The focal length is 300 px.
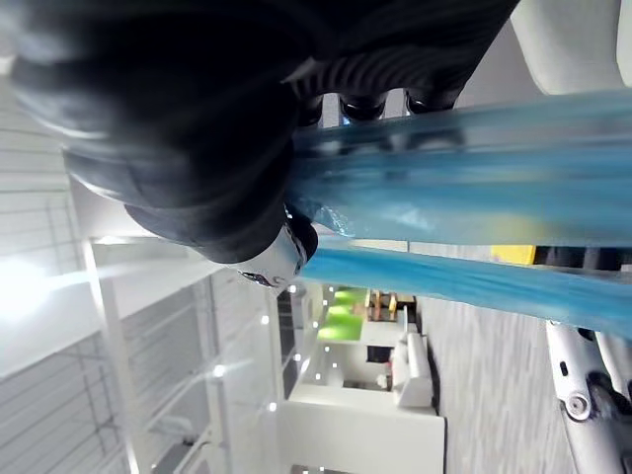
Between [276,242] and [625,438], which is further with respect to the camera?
[625,438]

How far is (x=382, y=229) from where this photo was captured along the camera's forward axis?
107 millimetres

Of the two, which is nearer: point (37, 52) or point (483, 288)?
point (37, 52)

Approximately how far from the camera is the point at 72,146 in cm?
4.9

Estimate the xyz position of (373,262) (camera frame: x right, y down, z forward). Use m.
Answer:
(0.031, 0.007, 0.144)

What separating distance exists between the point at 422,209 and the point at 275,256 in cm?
5.1

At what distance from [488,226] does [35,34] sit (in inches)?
4.31

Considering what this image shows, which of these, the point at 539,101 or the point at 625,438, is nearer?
the point at 539,101

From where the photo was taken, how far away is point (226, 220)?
0.066m

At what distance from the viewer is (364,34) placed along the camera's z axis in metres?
0.061

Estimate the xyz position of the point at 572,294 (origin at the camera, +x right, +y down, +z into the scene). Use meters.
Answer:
(0.101, 0.019, 0.116)

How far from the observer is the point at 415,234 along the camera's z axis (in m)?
0.104

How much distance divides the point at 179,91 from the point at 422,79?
64 mm

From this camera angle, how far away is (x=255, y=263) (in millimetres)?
90

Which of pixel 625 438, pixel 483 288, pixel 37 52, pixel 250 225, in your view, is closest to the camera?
pixel 37 52

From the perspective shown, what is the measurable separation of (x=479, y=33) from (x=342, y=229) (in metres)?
0.064

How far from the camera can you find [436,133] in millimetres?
90

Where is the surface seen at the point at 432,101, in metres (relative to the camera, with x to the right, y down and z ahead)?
(0.036, -0.043, 0.090)

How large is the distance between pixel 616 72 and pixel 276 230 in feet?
2.936

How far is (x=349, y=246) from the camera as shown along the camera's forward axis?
14.3 centimetres

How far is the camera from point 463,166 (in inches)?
3.48

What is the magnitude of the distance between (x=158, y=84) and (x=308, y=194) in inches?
2.42

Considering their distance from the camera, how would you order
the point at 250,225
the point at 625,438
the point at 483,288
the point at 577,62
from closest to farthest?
the point at 250,225
the point at 483,288
the point at 625,438
the point at 577,62
